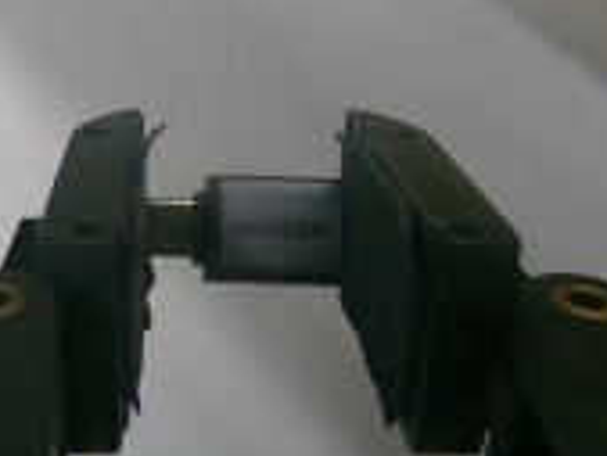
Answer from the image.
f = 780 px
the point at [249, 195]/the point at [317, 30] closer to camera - the point at [249, 195]
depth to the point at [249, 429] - 0.162 metres
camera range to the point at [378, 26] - 0.197 metres
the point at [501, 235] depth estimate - 0.078 metres
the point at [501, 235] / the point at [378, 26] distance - 0.130 metres
